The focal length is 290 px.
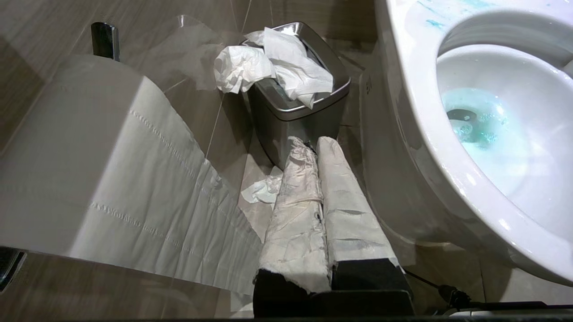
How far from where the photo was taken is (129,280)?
1.002ft

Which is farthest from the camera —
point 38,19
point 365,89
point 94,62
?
point 365,89

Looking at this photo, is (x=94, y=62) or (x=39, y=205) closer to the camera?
(x=39, y=205)

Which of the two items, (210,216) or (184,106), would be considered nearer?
(210,216)

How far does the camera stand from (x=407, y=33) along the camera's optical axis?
44.0 cm

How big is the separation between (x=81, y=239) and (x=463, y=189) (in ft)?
1.155

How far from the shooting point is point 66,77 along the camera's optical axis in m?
0.142

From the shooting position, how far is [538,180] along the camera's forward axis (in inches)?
18.32

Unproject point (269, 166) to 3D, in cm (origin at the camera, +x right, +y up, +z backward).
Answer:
(-4.6, 0.2, -79.7)

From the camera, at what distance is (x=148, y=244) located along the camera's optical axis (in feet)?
0.580

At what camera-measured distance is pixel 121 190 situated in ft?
0.483

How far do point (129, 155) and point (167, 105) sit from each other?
46 mm

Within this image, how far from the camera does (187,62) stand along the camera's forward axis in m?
0.404

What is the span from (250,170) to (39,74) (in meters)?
0.601

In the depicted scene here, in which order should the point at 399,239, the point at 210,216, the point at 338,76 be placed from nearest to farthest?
the point at 210,216, the point at 338,76, the point at 399,239

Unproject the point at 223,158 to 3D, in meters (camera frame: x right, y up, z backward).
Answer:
(-0.130, 0.017, -0.604)

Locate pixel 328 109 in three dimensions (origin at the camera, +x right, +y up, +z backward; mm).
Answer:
(81, 110, -563)

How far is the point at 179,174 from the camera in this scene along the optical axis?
204mm

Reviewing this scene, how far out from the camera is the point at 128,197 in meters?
0.152

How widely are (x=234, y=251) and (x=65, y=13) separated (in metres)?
0.294

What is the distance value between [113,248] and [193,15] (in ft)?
1.206

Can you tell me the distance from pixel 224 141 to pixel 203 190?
359 mm

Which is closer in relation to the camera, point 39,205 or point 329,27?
point 39,205
